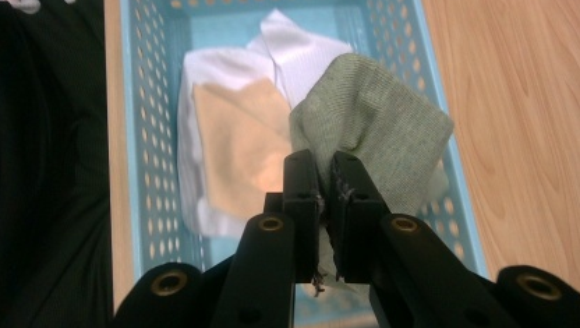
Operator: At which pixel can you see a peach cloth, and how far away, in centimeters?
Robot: column 234, row 151, 25 centimetres
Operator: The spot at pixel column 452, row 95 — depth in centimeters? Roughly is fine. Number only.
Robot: 30
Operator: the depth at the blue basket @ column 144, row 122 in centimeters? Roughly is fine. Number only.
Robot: 20
